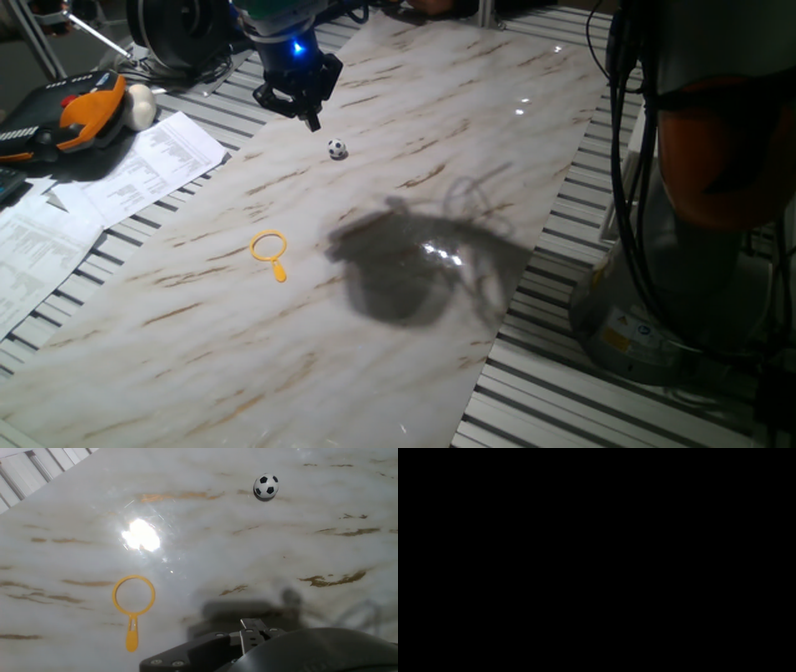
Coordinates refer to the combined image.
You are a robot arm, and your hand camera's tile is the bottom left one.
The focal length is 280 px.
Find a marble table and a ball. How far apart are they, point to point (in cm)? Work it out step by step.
Marble table: pixel (217, 554), depth ≈ 42.5 cm
Ball: pixel (266, 486), depth ≈ 40.4 cm
Difference in the image plane ≈ 12.0 cm
Depth difference = 42.5 - 40.4 = 2.1 cm
Total distance = sqrt(difference in the image plane^2 + depth difference^2) = sqrt(12.0^2 + 2.1^2) = 12.2 cm
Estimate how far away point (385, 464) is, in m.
0.46
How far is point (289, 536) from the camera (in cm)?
43.8
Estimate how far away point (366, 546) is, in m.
0.45
